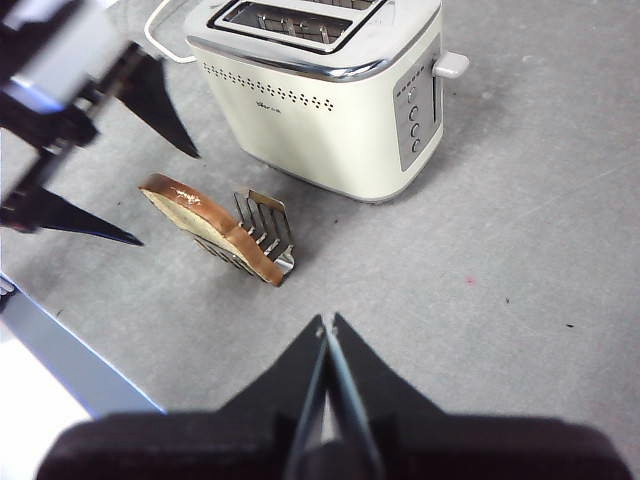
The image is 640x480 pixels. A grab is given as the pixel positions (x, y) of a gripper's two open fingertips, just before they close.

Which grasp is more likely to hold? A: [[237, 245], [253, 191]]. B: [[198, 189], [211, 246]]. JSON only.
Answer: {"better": "B", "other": "slips"}

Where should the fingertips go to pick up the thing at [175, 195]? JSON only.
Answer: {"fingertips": [[186, 240], [203, 190]]}

